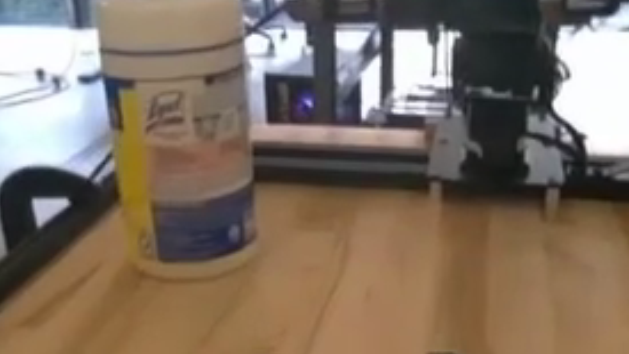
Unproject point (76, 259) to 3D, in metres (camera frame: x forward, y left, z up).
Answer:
(0.615, 0.201, -0.070)

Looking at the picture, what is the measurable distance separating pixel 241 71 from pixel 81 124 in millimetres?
3475

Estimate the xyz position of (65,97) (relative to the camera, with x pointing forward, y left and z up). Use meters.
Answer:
(4.271, 1.435, 0.455)

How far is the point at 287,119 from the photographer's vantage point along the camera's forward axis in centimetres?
271.8

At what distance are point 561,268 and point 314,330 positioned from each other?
0.21 metres

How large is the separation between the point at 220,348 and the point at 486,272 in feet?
0.72

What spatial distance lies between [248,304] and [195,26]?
0.658 feet

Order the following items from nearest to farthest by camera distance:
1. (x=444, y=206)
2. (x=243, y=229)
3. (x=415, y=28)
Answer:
(x=415, y=28), (x=243, y=229), (x=444, y=206)

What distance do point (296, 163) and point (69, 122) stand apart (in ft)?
10.85

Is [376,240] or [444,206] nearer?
[376,240]

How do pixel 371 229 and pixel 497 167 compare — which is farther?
pixel 497 167

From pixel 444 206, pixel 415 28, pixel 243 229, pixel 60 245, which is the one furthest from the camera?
pixel 444 206

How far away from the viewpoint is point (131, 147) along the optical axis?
53.9 centimetres

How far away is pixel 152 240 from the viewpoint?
563 mm

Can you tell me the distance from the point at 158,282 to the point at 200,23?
0.659 ft

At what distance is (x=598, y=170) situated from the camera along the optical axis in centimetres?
70.2

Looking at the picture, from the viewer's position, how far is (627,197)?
2.268 feet

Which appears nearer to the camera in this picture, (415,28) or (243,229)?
(415,28)

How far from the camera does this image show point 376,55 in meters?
3.07

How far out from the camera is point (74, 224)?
0.65m

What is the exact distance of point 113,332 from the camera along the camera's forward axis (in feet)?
1.66

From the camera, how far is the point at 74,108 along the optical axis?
4082 millimetres

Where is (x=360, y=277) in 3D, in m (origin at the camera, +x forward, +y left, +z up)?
(0.573, -0.035, -0.079)
